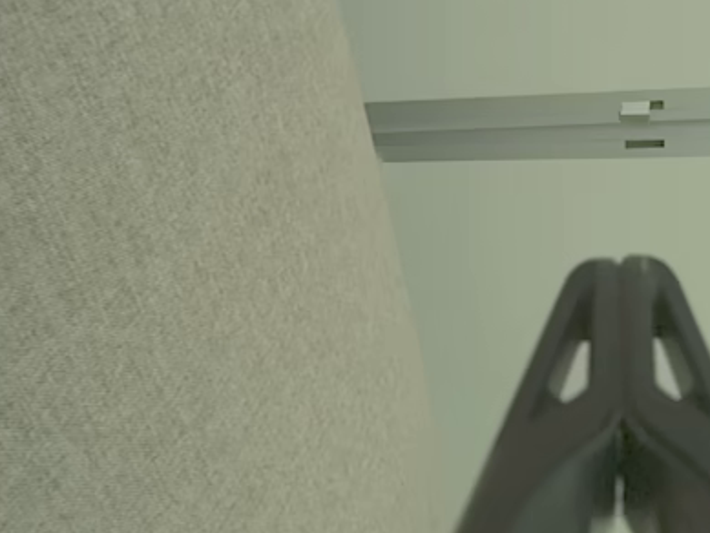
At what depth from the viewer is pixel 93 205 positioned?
0.245 metres

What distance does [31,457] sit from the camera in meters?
0.225

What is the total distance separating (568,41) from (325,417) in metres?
0.458

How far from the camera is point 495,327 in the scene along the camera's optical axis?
91.2 centimetres

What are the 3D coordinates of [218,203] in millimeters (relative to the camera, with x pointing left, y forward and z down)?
(40, 300, -20)

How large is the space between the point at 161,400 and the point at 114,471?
25 millimetres

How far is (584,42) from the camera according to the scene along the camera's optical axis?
707 millimetres

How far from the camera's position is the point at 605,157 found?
2.524ft

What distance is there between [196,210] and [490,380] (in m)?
0.704

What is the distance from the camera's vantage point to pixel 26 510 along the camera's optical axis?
0.732ft

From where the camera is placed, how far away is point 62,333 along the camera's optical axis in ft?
0.766

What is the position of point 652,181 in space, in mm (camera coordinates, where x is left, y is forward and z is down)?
(-267, 768, -78)

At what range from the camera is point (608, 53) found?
2.315 feet

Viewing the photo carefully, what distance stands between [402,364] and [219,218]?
0.689ft

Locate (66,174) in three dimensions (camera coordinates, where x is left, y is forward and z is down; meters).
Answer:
(0.066, 0.235, -0.023)

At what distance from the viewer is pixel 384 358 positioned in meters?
0.449
